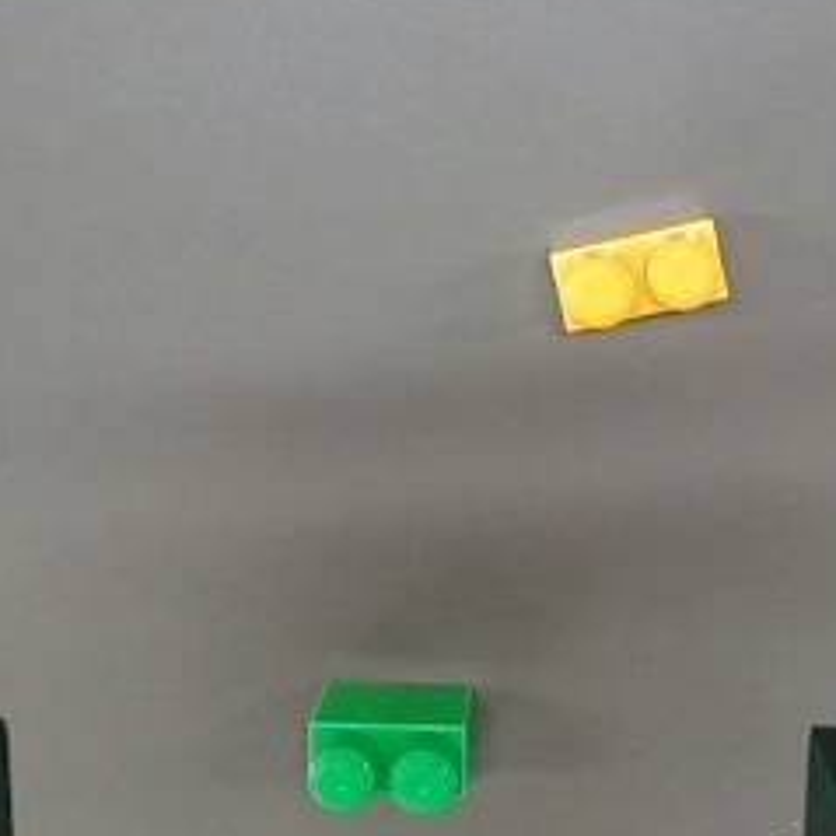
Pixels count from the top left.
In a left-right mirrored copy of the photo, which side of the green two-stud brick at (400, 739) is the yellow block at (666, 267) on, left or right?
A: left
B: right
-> A: left
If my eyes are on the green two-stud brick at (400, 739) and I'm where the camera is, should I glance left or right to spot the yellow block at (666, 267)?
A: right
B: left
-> A: right
